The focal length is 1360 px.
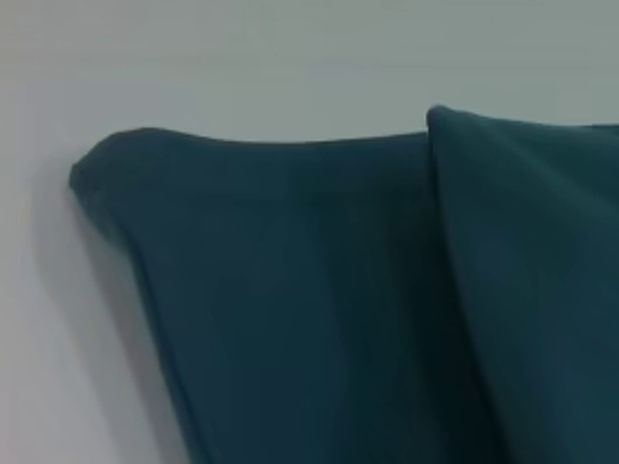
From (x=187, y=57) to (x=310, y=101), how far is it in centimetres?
3.5

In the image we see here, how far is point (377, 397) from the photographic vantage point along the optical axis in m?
0.276

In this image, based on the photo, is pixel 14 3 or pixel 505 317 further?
pixel 14 3

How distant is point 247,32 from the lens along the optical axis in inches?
14.76

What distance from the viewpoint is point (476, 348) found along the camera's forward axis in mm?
288

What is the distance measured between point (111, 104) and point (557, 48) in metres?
0.137

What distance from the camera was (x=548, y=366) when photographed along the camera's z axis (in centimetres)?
28.5

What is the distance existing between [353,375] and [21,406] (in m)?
0.065

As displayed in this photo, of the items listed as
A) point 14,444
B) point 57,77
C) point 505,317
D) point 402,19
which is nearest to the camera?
point 14,444

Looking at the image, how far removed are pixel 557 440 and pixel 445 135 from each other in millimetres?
100

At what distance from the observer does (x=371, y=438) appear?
0.267m

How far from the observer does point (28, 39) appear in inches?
13.94

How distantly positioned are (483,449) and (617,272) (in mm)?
65

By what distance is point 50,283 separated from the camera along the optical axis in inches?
11.27

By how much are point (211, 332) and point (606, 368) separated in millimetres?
83

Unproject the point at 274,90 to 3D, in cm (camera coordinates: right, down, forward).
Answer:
(-0.9, -3.7, 35.4)

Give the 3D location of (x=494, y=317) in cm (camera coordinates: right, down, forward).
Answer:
(4.0, 1.9, 29.5)

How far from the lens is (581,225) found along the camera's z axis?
1.055 ft

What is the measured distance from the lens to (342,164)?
13.15 inches

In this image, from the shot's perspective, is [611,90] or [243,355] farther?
[611,90]

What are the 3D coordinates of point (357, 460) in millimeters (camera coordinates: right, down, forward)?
(9, 44, 262)

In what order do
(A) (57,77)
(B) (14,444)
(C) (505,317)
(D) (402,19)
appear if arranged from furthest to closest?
(D) (402,19) → (A) (57,77) → (C) (505,317) → (B) (14,444)

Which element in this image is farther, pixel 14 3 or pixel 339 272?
pixel 14 3
